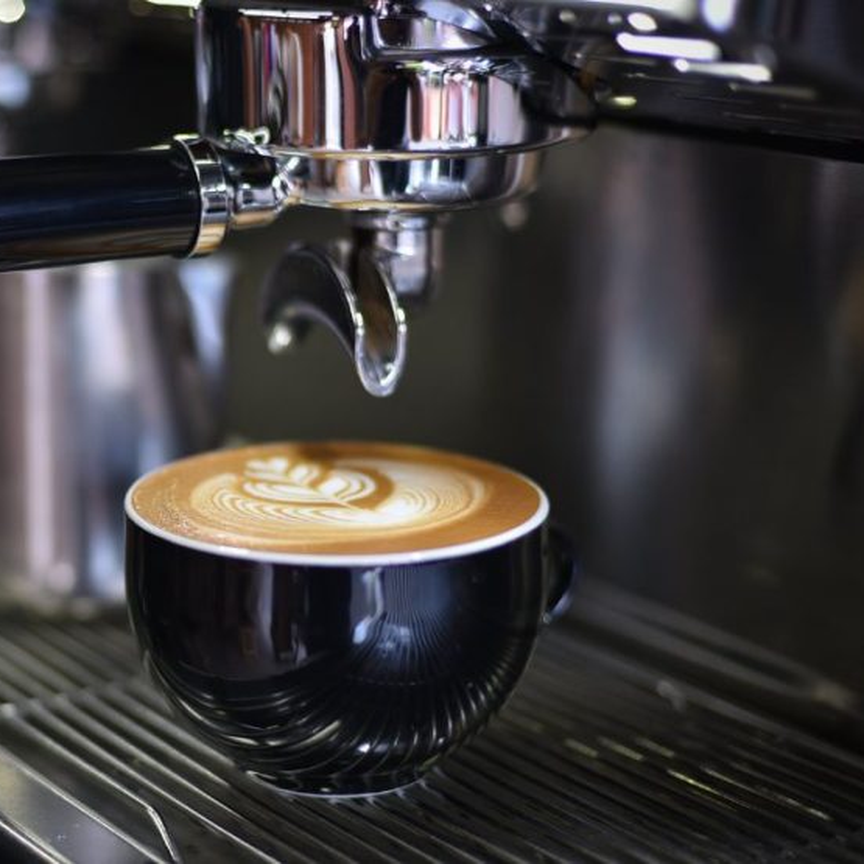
**Using depth, how far is the metal pitcher at pixel (61, 417) from the black ceramic cup at pixel (338, 606)?**
About 18cm

**I'd like the distance from the camera to the metal pitcher at pixel (61, 417).**
About 74cm

**Estimate depth: the point at (550, 122).**
About 60cm

**How far is the cup rim at pixel (358, 556) away from the point at (715, 587)?**
About 16cm

**how about the black ceramic cup, is it farther than 100cm from the camera**
Nope

